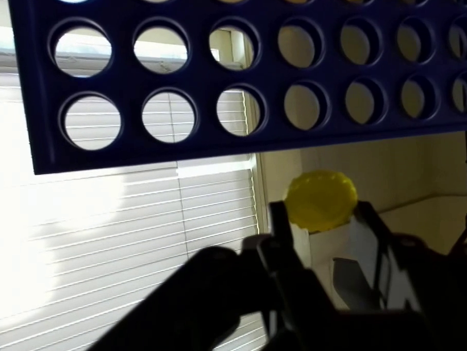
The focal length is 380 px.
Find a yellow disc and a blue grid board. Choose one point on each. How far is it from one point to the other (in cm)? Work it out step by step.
Yellow disc: at (320, 197), depth ≈ 16.3 cm
Blue grid board: at (114, 13), depth ≈ 17.0 cm
Difference in the image plane ≈ 12.4 cm
Depth difference = 17.0 - 16.3 = 0.7 cm
Straight-line distance = sqrt(difference in the image plane^2 + depth difference^2) = sqrt(12.4^2 + 0.7^2) = 12.4 cm
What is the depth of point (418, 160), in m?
1.188
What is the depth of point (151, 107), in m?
0.695
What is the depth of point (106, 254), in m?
0.646
